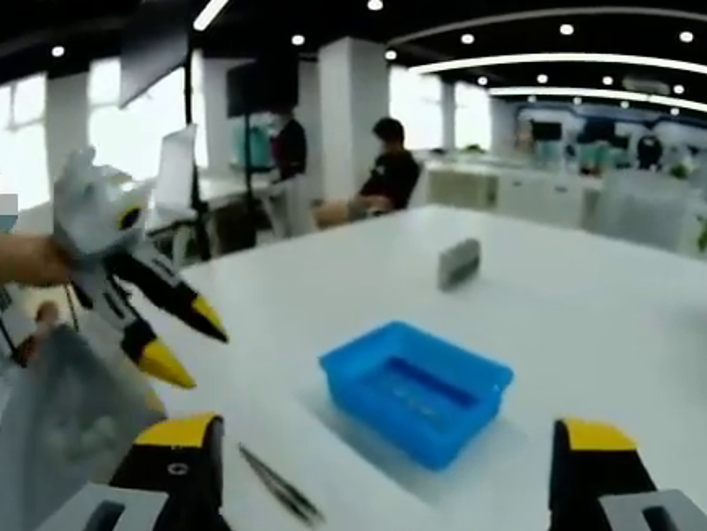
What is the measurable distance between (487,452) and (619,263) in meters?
0.70

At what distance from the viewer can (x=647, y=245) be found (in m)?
1.13

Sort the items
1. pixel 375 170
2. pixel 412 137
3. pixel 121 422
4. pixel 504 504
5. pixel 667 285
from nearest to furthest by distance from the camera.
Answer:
pixel 504 504, pixel 121 422, pixel 667 285, pixel 375 170, pixel 412 137

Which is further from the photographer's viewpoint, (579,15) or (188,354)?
(579,15)

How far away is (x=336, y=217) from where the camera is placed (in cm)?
237.5

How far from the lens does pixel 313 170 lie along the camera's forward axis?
4729 mm

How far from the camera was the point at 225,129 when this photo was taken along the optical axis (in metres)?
3.99

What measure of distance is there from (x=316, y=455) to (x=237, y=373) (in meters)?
0.17

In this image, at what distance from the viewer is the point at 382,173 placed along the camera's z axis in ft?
7.75

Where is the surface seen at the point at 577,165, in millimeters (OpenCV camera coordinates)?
(3448, -1544, 4371)

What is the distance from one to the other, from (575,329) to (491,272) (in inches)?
10.12

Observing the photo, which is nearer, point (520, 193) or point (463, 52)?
point (520, 193)

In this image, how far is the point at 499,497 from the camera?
22.3 centimetres

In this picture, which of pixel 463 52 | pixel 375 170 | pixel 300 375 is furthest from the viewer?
pixel 463 52

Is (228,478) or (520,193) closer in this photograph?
(228,478)

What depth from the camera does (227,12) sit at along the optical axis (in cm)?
283.5

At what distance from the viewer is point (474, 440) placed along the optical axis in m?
0.29

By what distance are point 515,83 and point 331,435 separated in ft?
20.63

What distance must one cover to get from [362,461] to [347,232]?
2.629 feet

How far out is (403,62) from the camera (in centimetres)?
478.3

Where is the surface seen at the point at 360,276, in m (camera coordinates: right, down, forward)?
(0.015, 0.022, 0.704)

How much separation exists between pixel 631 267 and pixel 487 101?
18.715ft

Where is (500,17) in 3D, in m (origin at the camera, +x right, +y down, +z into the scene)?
(1.532, -2.687, 2.759)
